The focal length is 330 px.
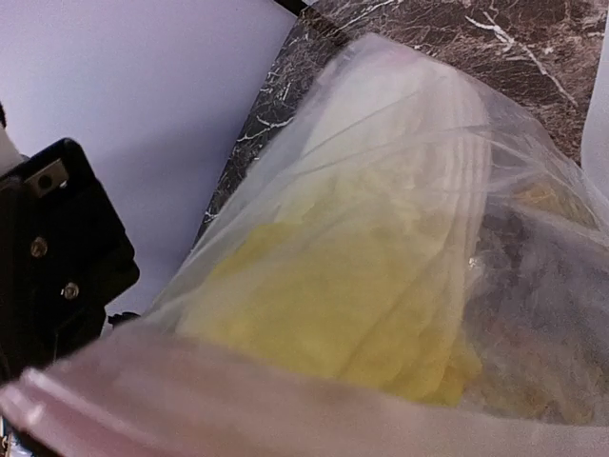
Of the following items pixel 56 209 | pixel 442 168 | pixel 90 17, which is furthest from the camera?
pixel 90 17

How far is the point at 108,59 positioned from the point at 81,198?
59.5 cm

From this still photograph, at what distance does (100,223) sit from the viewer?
0.120 m

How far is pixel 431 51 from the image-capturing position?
290 mm

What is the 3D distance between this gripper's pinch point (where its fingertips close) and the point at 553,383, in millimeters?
136

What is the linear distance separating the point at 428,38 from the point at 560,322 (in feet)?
1.022

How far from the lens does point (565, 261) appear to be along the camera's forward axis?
14.3 cm

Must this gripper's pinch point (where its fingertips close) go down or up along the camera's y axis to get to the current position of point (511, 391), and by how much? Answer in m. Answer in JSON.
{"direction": "down", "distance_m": 0.030}

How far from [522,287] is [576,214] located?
0.063 m

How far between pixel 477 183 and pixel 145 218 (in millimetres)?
635

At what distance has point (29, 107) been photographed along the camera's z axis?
0.458 meters

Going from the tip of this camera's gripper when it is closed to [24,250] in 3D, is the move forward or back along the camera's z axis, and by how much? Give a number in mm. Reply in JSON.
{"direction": "back", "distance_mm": 21}

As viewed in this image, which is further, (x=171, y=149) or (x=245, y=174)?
(x=171, y=149)

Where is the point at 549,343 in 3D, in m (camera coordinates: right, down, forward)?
(0.132, 0.059, 0.127)

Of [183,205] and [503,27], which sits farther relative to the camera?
[183,205]

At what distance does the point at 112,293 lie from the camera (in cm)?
12.4

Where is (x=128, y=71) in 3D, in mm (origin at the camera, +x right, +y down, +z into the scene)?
(-337, -318, 547)

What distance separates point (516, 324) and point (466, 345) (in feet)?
0.102

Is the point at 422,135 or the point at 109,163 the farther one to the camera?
the point at 109,163

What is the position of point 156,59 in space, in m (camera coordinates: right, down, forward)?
(-0.287, -0.349, 0.567)

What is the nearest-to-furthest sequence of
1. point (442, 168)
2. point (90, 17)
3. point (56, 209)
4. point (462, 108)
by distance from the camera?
1. point (56, 209)
2. point (442, 168)
3. point (462, 108)
4. point (90, 17)

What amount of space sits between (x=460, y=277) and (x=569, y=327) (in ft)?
0.234

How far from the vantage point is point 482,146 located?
0.650 ft

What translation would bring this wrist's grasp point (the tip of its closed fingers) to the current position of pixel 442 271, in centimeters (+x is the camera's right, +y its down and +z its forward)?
(7.8, -2.9, 6.7)

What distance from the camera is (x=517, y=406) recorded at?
121 millimetres

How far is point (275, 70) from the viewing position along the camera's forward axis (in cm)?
60.6

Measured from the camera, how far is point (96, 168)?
0.564m
